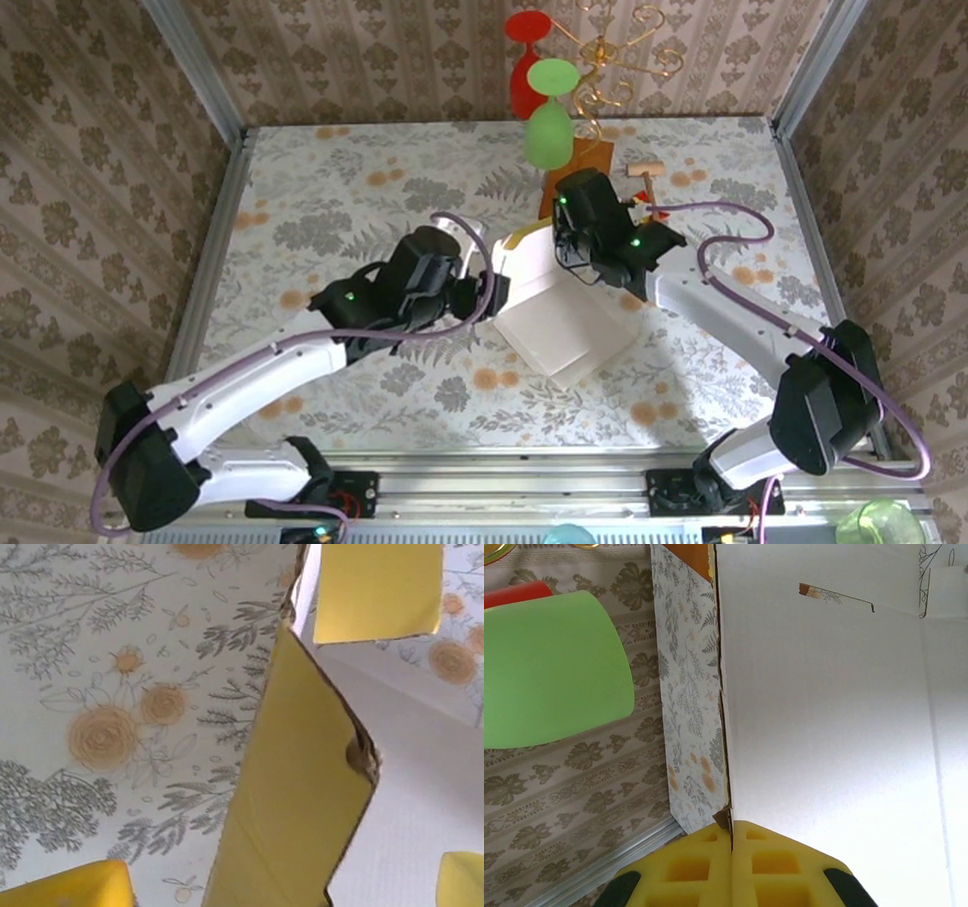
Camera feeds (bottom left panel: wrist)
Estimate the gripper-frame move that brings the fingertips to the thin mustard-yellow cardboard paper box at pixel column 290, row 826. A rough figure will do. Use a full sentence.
The fingertips will meet the thin mustard-yellow cardboard paper box at pixel column 290, row 826 after a gripper-frame move of 0 cm right, 1 cm up and 0 cm forward.
